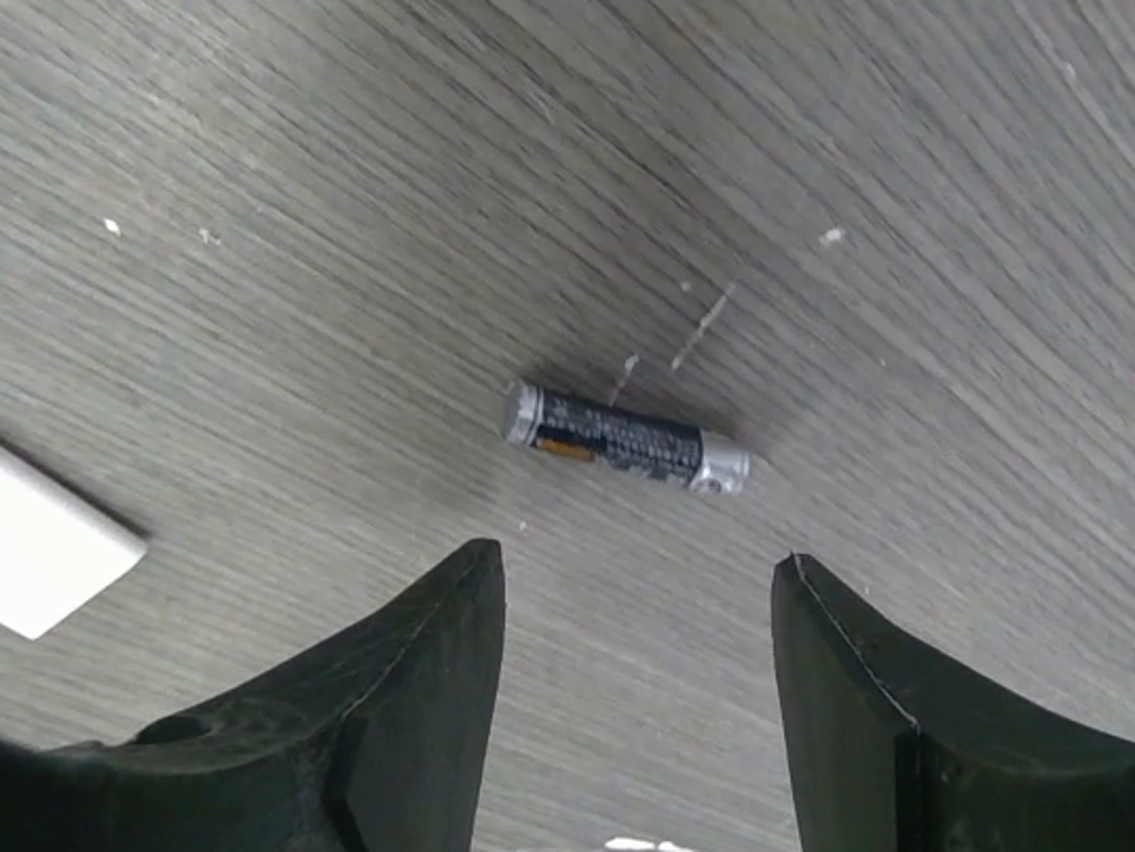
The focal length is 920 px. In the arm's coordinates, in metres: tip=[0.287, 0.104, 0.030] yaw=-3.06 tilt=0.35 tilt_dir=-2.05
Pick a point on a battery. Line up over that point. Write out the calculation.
Battery: pixel (671, 451)
Going straight down, the gripper lands at: (617, 489)
Gap right in the picture ≈ 0.008 m
Gap up in the picture ≈ 0.011 m
Picture right, in the arm's axes = (cos(yaw), sin(yaw)) = (cos(-3.06), sin(-3.06)) = (-0.997, -0.082)
Picture up, in the arm's axes = (-sin(yaw), cos(yaw)) = (0.082, -0.997)
Move = gap right · picture right + gap up · picture up = 0.008 · (-0.997, -0.082) + 0.011 · (0.082, -0.997) = (-0.007, -0.012) m
Goal = tip + move = (0.287, 0.104) + (-0.007, -0.012) = (0.280, 0.092) m
Length of the move = √((-0.007)² + (-0.012)²) = 0.014 m
Lined up already (within 0.02 m)? 0.014 < 0.02, so yes
